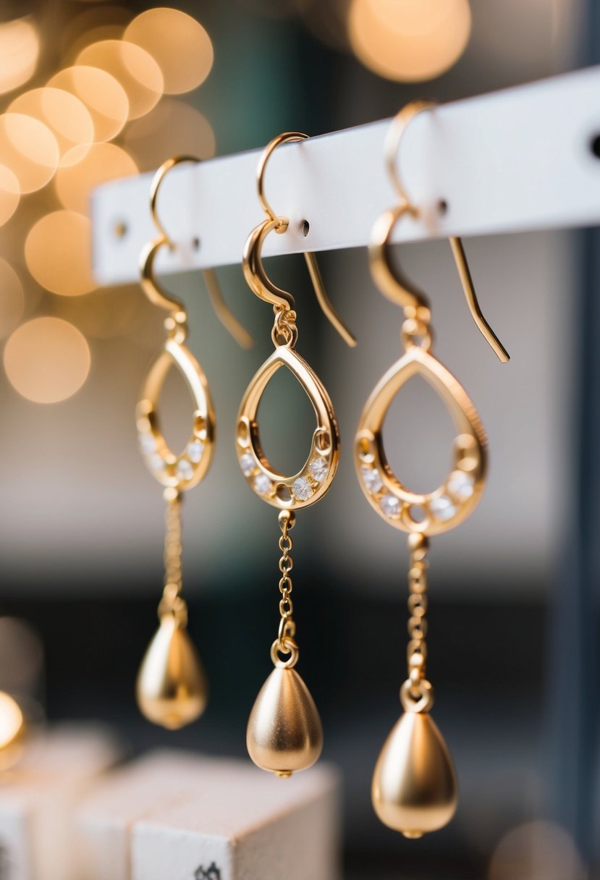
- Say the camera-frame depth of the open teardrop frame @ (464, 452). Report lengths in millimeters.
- The image puts the open teardrop frame @ (464, 452) at a depth of 118 mm.
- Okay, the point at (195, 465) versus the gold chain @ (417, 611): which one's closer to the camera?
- Of the point at (195, 465) and the gold chain @ (417, 611), the one in front from the camera's view is the gold chain @ (417, 611).
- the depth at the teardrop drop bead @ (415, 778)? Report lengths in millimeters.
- Relative to the camera, the teardrop drop bead @ (415, 778) sits at a depth of 124 mm.
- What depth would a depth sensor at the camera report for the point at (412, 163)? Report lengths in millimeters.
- In camera coordinates, the point at (412, 163) has a depth of 124 mm.
